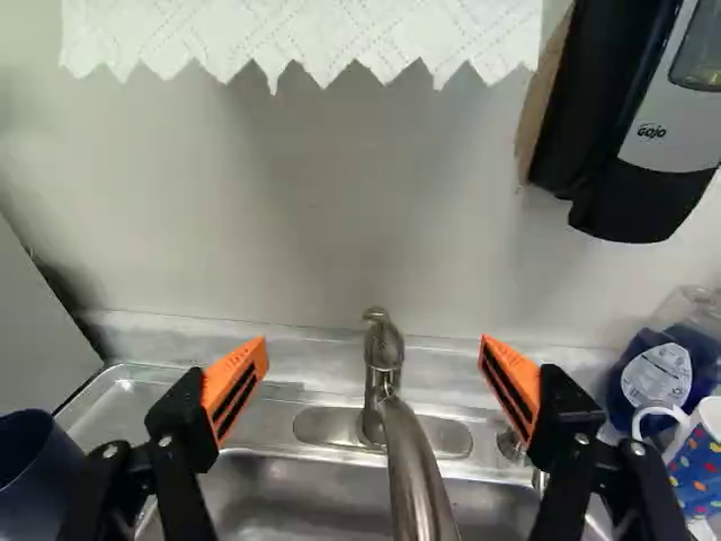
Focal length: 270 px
Pixel [568, 126] and pixel [206, 520]: which is further from the camera?
Answer:
pixel [568, 126]
What depth would a depth sensor at the camera report for pixel [558, 177]?
Answer:
25.2 centimeters
What's the camera's distance to pixel [306, 301]?
Answer:
42.6 centimeters
Tell me if pixel [496, 298] is farther away than pixel [82, 52].
Answer:
yep
Pixel [105, 510] is how far from the camera?
Answer:
8.2 centimeters
